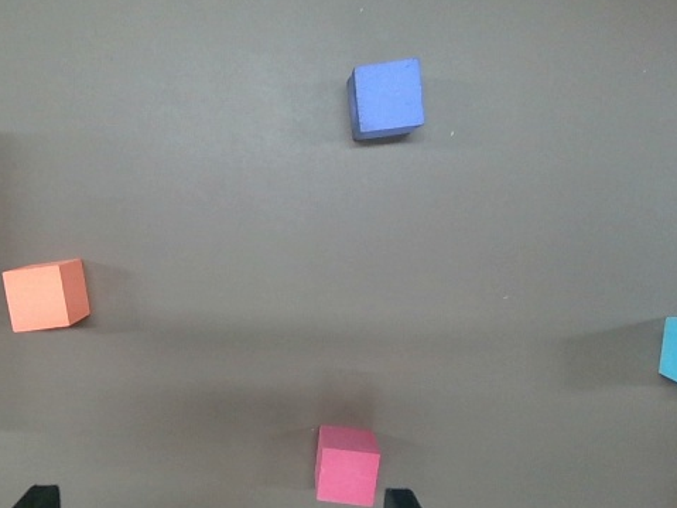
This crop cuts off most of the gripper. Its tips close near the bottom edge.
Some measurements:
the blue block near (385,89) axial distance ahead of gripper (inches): 13.8
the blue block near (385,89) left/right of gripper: right
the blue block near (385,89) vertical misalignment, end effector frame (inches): up 8.5
